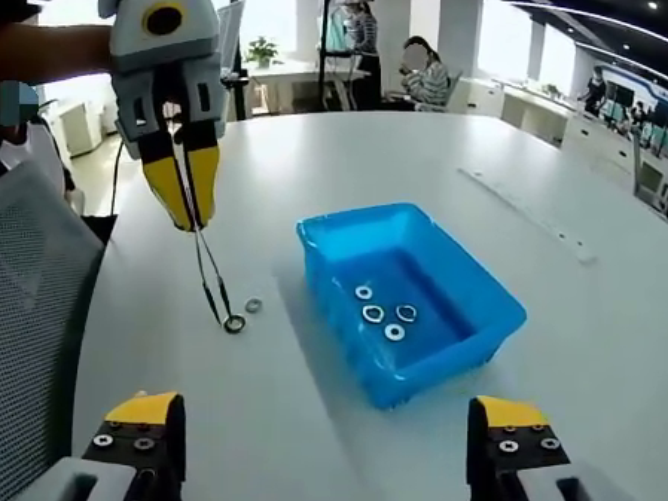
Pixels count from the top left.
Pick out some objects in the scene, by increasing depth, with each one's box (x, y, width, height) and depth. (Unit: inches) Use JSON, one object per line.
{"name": "metal washer", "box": [384, 323, 22, 19], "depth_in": 9.5}
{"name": "metal washer", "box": [223, 314, 24, 20], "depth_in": 9.6}
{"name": "metal washer", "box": [396, 305, 21, 19], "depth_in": 10.0}
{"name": "metal washer", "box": [362, 305, 22, 19], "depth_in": 10.0}
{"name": "blue plastic tray", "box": [298, 204, 229, 205], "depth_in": 10.2}
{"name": "white plastic strip", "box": [457, 168, 140, 97], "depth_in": 14.0}
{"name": "green potted plant", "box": [245, 37, 35, 31], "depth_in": 103.6}

